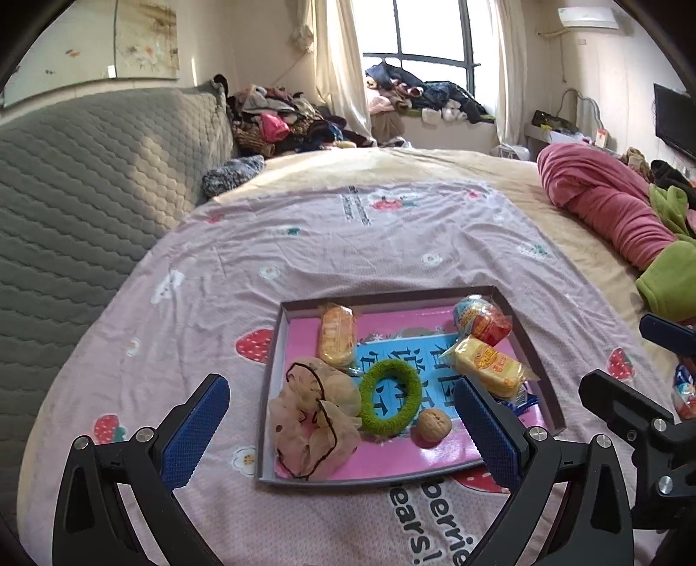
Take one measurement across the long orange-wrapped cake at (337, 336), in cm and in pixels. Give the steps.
Physical size ~ 4.0 cm
Opposite edges: (320, 335), (354, 337)
Size in pixels = sqrt((354 - 320)**2 + (337 - 335)**2) = 34 px
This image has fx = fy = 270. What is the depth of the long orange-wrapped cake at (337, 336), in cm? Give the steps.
Distance = focal length * physical size / size in pixels = 270 * 4.0 / 34 = 31.8 cm
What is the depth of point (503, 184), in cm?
80.8
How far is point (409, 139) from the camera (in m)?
2.253
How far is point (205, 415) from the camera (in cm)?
8.6
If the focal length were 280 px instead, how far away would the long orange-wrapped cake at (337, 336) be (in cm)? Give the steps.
Distance = focal length * physical size / size in pixels = 280 * 4.0 / 34 = 32.9 cm
